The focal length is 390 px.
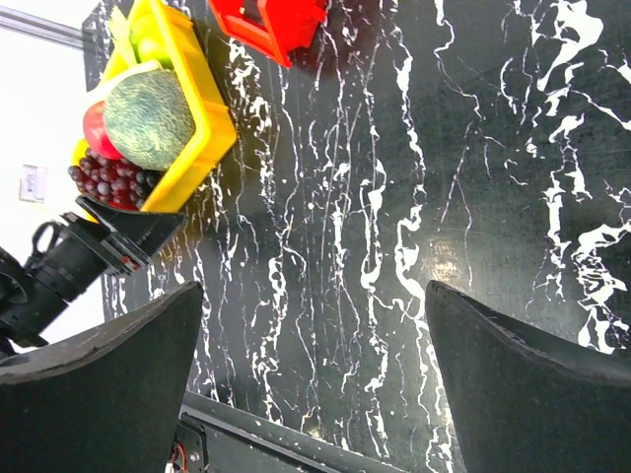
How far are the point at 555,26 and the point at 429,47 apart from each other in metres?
0.091

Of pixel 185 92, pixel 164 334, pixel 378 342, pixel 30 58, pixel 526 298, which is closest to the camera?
pixel 164 334

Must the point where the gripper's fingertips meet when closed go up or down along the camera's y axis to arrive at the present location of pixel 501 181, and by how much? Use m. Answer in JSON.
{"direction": "up", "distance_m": 0.063}

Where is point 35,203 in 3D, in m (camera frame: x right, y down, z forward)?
(-0.304, -0.040, 0.409)

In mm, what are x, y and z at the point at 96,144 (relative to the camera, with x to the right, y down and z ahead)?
(-306, -132, 524)

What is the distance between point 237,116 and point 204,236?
0.172 meters

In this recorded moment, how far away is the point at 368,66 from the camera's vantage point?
0.355 meters

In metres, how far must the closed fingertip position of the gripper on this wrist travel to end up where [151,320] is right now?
0.064

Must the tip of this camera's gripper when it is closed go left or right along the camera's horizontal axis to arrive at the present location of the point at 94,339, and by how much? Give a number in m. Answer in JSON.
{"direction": "left", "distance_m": 0.050}

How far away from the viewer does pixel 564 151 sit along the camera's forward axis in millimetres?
260

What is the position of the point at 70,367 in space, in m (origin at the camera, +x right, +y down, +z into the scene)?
(-0.046, 0.023, 0.070)

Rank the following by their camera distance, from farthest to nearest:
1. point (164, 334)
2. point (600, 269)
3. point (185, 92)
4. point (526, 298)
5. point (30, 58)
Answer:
point (30, 58), point (185, 92), point (526, 298), point (600, 269), point (164, 334)

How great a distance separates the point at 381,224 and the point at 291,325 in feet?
0.544

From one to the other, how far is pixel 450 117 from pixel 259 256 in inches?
10.47

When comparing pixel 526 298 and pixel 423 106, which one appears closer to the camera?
pixel 526 298

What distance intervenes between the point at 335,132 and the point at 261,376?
0.307m

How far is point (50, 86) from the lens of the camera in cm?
78.1

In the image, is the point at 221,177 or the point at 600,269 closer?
the point at 600,269

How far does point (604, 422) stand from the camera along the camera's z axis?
2.26 inches

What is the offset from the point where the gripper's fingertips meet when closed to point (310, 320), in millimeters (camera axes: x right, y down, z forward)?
(-8, 68, 272)

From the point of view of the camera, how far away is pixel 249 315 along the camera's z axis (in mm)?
488

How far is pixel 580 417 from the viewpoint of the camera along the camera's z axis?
6.2 cm

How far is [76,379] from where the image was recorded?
70mm

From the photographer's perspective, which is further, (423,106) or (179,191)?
(179,191)

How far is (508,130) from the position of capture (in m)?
0.282

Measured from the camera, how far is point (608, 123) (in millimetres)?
243

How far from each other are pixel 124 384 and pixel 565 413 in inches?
3.54
